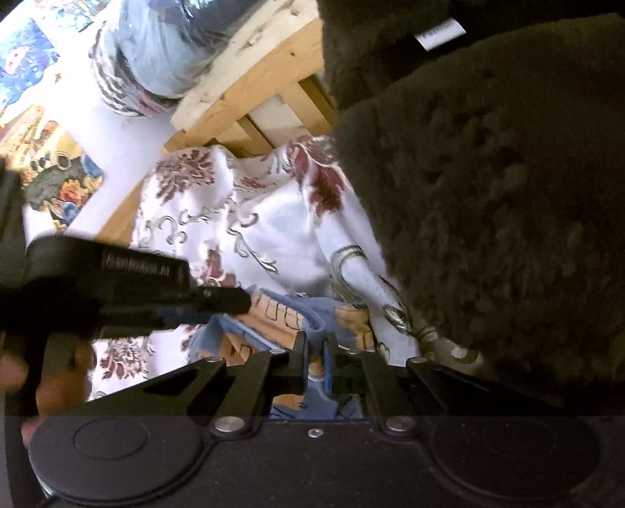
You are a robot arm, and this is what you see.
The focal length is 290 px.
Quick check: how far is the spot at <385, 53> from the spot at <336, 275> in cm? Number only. 14.3
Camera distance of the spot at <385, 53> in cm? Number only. 13.9
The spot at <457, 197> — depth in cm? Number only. 7.9
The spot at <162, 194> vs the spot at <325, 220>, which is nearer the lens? spot at <325, 220>
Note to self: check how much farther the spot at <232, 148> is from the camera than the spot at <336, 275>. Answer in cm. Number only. 37.9
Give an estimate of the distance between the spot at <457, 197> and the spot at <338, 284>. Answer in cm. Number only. 10.7
